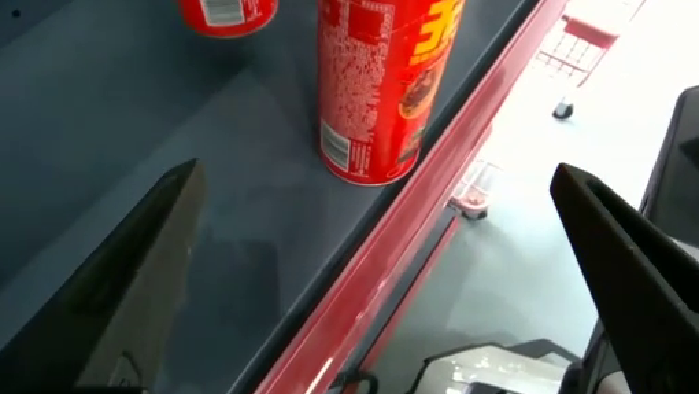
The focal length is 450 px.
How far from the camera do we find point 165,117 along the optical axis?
303 millimetres

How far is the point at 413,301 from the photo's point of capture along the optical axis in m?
1.21

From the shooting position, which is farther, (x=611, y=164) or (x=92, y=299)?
(x=611, y=164)

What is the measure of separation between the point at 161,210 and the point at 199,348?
160 mm

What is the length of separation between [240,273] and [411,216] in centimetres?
11.6

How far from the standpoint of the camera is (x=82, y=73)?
31.8cm

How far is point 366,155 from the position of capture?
25.8 cm

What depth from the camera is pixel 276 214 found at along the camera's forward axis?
27.1 centimetres

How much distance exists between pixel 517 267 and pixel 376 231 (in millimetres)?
1137

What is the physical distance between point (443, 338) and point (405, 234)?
0.97 metres

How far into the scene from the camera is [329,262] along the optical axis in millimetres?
257

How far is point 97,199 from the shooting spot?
27.3cm

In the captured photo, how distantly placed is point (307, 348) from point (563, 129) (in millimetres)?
1532

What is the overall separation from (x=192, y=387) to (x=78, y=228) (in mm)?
119

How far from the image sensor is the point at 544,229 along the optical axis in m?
1.35

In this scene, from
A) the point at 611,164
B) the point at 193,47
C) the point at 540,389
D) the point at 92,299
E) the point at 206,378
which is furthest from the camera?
the point at 611,164

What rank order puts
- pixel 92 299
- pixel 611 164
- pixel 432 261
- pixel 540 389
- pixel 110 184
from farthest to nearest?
pixel 611 164, pixel 432 261, pixel 540 389, pixel 110 184, pixel 92 299

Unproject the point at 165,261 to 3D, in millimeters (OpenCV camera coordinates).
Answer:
(-39, 14, 94)

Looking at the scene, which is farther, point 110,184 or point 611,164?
point 611,164

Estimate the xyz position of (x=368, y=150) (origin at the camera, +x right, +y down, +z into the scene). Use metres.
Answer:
(0.011, -0.026, 0.254)

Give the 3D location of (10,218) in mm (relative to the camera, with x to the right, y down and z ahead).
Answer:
(-202, 13, 265)

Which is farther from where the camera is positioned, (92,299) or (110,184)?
(110,184)

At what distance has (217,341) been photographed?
23.6 centimetres
